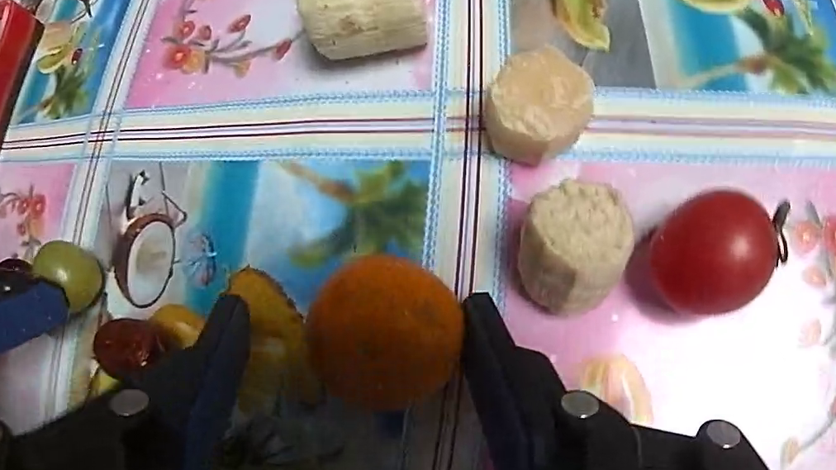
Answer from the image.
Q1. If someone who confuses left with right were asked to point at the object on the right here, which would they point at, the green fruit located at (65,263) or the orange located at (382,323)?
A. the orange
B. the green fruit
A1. B

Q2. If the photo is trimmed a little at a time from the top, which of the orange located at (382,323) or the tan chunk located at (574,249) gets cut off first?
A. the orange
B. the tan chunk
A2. B

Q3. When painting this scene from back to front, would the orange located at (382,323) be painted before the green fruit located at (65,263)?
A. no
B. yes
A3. A

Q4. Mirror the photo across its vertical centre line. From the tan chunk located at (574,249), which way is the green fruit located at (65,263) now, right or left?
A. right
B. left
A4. A

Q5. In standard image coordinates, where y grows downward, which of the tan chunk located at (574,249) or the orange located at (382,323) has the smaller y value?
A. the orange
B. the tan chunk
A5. B

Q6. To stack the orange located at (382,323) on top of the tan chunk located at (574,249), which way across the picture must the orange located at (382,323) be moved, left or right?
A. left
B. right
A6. B

